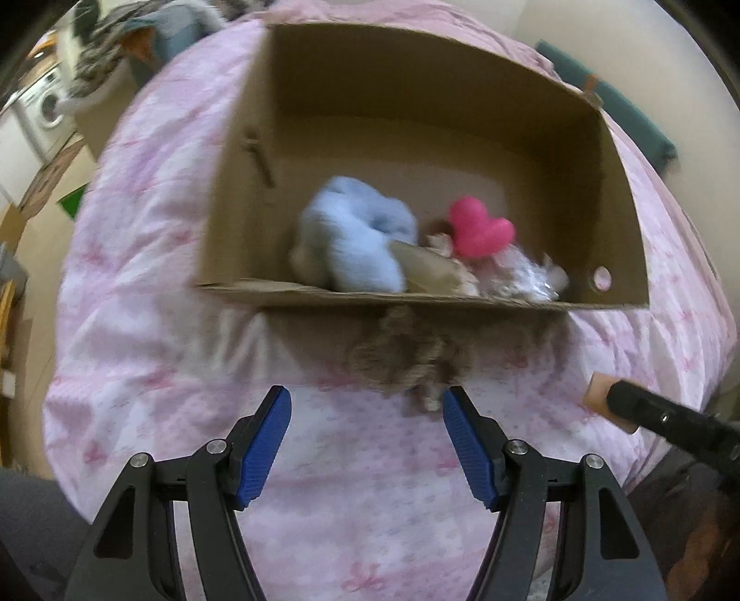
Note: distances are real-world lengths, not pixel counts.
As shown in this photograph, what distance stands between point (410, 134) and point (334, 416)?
0.241 m

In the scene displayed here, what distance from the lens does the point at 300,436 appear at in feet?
0.512

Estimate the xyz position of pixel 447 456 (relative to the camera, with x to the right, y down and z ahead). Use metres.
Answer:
(0.052, 0.092, 0.162)

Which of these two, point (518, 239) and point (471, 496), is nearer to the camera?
point (471, 496)

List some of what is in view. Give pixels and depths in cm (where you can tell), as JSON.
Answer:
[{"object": "patterned knit blanket", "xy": [100, 56]}, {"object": "light-blue fluffy scrunchie", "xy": [356, 241], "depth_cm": 12.7}, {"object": "cardboard box", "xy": [611, 194]}, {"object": "hot-pink heart", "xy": [481, 231], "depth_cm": 18.2}, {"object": "white washing machine", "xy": [46, 109]}, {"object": "pink bedspread", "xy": [153, 287], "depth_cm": 16.6}]

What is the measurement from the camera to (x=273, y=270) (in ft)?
0.634

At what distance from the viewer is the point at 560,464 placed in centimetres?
6.5

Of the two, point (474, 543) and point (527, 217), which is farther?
point (527, 217)

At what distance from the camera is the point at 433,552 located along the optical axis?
12.3 centimetres

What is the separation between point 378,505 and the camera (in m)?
0.143

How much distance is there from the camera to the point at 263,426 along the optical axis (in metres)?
0.085

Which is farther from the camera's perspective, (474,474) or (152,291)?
(152,291)

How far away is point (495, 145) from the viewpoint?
0.760ft

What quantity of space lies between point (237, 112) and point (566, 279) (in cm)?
27.6

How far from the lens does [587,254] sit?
0.660 ft

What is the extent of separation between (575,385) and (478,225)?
154mm

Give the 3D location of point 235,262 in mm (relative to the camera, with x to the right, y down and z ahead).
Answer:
(-67, -26, 133)

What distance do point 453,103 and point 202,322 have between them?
265 millimetres
